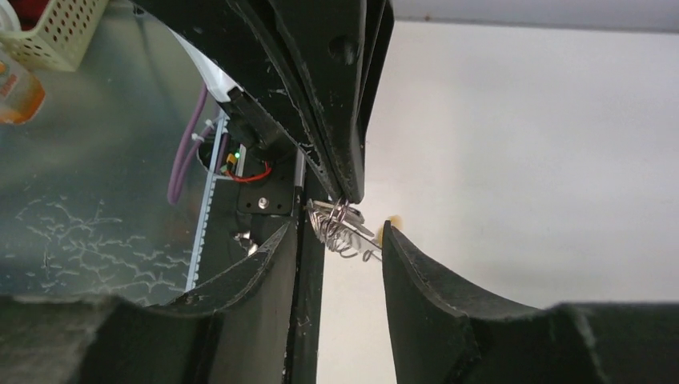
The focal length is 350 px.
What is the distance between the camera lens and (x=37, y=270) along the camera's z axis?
0.419 m

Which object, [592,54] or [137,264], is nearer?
[137,264]

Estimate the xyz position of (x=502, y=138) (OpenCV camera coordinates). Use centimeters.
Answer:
(23.2, -7.8, 50.0)

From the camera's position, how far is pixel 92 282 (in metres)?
0.414

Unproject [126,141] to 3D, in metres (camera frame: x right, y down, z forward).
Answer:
(-0.304, -0.072, 0.483)

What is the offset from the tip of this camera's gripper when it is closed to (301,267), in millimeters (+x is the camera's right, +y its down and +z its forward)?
(-50, 78, 285)

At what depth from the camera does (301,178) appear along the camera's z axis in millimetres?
471

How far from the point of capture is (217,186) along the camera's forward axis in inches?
18.10

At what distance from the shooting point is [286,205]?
17.64 inches

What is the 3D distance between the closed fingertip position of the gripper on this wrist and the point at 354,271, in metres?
0.293

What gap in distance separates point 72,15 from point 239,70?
594mm

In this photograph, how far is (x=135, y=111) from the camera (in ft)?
1.644

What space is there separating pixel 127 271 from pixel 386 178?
34.8 cm

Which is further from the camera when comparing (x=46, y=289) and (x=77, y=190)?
(x=77, y=190)

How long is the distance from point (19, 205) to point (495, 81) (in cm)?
69.4

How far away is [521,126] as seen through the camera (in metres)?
0.507

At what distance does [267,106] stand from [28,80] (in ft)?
1.839

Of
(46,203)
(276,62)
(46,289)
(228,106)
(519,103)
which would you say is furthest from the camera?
(519,103)

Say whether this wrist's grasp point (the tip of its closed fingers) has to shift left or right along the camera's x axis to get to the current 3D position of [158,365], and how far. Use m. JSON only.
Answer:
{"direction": "left", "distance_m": 0.019}

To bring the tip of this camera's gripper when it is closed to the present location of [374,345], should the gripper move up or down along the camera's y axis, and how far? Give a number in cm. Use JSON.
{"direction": "down", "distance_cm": 16.2}

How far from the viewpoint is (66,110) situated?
50.0 cm

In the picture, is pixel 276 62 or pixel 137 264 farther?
pixel 137 264

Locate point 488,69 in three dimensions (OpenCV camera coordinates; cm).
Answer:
(23.1, -19.5, 54.5)

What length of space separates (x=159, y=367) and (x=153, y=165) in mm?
496

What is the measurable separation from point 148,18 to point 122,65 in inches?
3.98

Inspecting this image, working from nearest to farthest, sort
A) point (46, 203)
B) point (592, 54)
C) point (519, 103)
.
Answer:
point (46, 203) < point (519, 103) < point (592, 54)

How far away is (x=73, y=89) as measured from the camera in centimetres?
51.3
